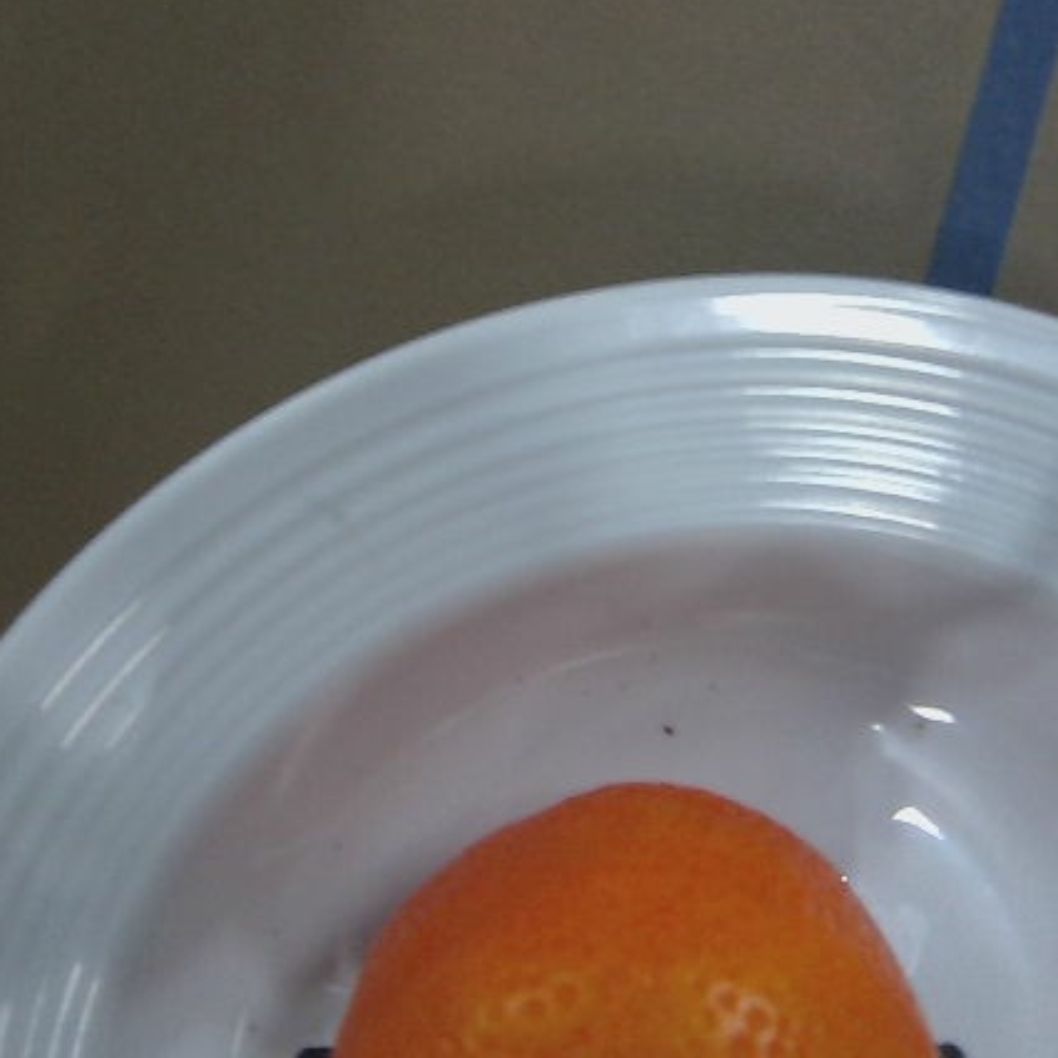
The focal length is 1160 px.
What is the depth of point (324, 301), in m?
0.159
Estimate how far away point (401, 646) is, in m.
0.132
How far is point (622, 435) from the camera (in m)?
0.127
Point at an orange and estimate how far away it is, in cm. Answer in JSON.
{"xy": [644, 920], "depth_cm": 11.6}
